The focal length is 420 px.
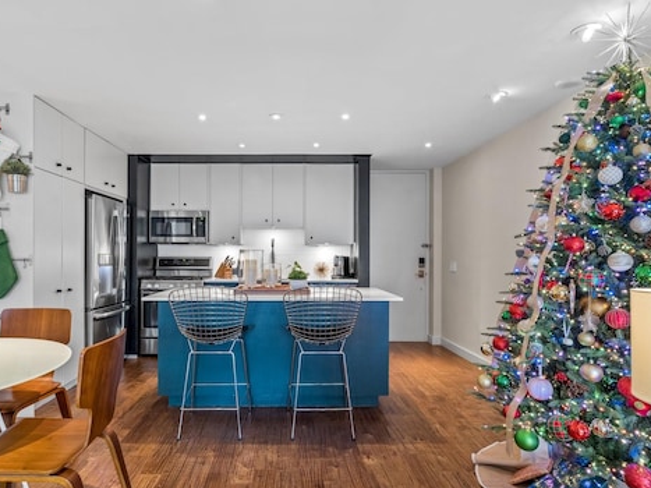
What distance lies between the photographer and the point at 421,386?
3897mm

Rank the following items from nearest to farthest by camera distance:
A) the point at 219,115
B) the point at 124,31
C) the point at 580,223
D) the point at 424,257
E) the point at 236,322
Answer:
the point at 580,223, the point at 124,31, the point at 236,322, the point at 219,115, the point at 424,257

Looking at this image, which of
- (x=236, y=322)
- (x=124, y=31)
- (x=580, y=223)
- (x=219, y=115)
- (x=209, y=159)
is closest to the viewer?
(x=580, y=223)

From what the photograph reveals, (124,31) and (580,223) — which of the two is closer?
(580,223)

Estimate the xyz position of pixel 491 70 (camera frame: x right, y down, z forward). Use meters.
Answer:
(1.08, -1.14, 2.85)

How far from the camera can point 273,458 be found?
2449 mm

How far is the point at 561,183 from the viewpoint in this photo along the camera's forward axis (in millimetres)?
1920

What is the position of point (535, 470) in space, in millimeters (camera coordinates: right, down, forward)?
(1084, 1174, 2218)

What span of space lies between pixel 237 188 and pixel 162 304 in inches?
91.3

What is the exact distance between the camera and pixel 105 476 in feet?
7.19

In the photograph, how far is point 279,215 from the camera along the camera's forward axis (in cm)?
521

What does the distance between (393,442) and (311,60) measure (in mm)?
2477

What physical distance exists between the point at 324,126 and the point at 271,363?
2216mm

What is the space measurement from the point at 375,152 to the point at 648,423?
383 centimetres

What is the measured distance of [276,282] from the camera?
3472mm

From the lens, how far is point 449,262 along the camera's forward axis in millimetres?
5537

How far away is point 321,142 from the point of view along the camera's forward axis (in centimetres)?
459

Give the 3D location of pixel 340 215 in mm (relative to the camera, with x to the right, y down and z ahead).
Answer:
(177, -351, 5227)

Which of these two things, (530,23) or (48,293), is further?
(48,293)

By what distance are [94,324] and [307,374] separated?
7.48 ft

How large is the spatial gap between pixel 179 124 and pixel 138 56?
4.51ft

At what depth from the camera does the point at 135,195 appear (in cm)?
491

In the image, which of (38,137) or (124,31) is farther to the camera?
(38,137)
